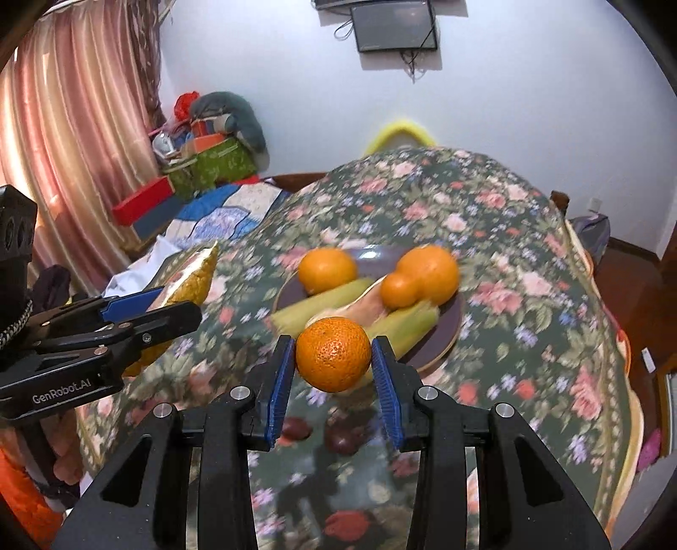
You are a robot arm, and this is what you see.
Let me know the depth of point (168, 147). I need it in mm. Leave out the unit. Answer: 1381
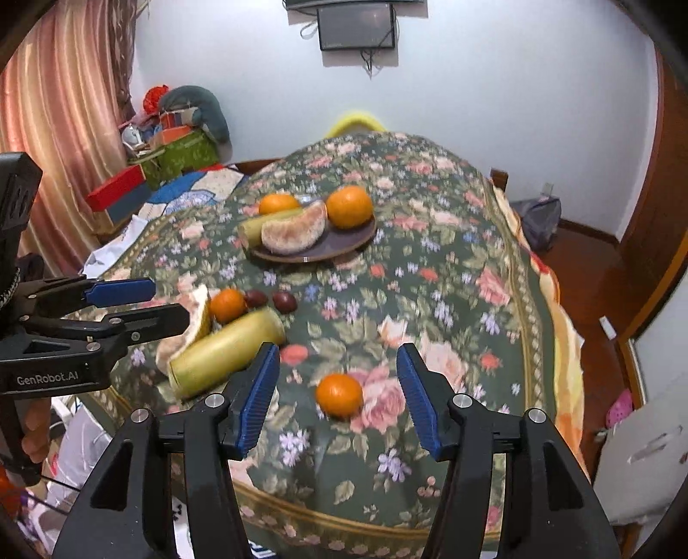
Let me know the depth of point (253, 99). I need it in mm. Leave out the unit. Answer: 1314
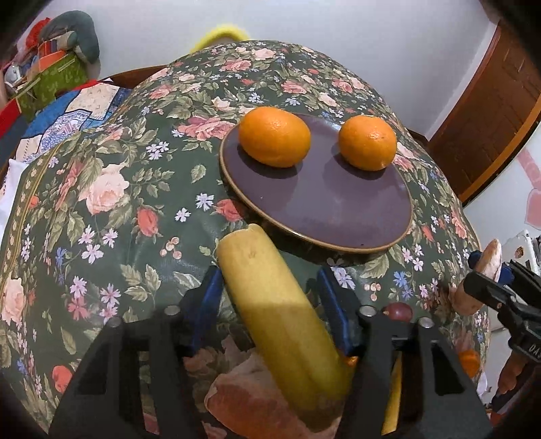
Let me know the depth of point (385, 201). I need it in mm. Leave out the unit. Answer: 186
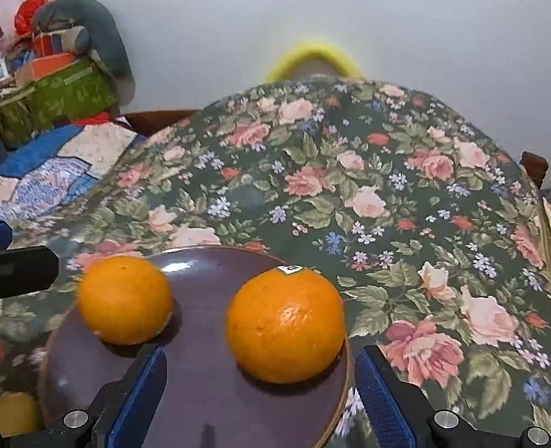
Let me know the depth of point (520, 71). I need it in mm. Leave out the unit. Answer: 971
